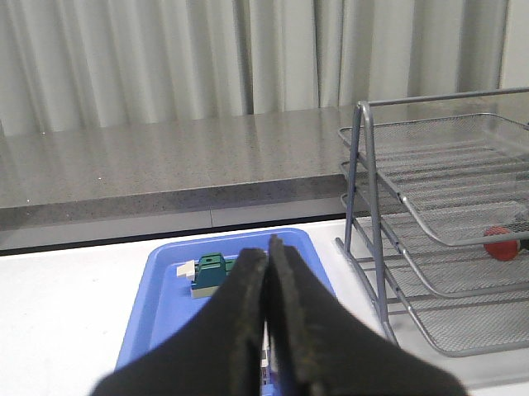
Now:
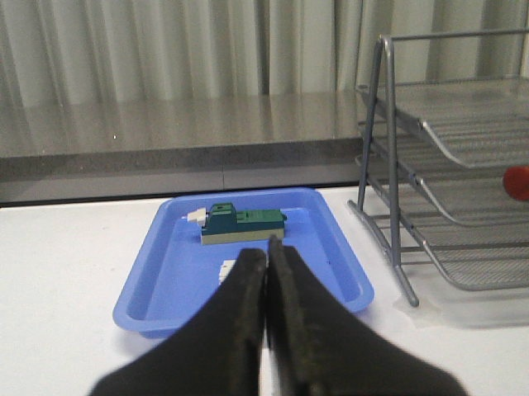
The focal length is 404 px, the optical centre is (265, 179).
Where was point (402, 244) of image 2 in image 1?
[389, 296]
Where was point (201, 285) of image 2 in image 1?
hidden
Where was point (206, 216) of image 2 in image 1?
[195, 269]
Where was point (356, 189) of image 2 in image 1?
[343, 223]
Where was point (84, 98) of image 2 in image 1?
[67, 125]
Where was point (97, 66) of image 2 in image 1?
[79, 92]
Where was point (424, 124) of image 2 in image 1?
[404, 199]
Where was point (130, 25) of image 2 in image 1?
[110, 51]
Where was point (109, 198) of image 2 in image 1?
[97, 242]
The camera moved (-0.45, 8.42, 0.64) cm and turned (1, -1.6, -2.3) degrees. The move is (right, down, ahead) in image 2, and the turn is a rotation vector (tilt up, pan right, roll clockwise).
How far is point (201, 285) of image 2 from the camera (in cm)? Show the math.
Match in image 1: hidden, so can't triangulate
Estimated depth ≈ 48.1 cm
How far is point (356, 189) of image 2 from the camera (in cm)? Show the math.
Match in image 1: (343, 223)
Lens distortion: small
Without the rotation = (343, 223) rotated by (-1, 1.6, 2.3) degrees = (353, 234)
Shift in y = 234 - 189 = 45 px
Pixels from centre = 234 - 179 = 55 px
Depth = (focal length · move down - pixels from centre · move ahead) / shift = (404 · 8.42 - 55 · 0.64) / 45 = (3401.68 - 35.2) / 45 = 3366.48 / 45 = 74.8 cm
